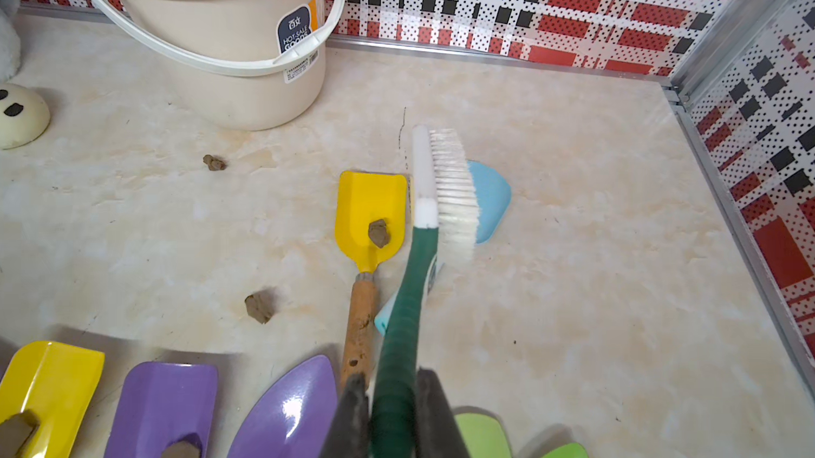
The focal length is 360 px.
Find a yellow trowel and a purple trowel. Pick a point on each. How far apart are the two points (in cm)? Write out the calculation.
Yellow trowel: at (372, 195), depth: about 36.9 cm
Purple trowel: at (166, 402), depth: about 26.7 cm
Offset across the image: about 20.5 cm
Depth offset = 36.9 - 26.7 = 10.2 cm
Straight-line distance = sqrt(offset across the image^2 + depth offset^2) = sqrt(20.5^2 + 10.2^2) = 22.9 cm
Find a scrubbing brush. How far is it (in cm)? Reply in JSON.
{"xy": [444, 204], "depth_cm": 15.5}
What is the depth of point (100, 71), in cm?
46.2
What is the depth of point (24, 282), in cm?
31.8
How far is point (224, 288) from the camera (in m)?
0.325
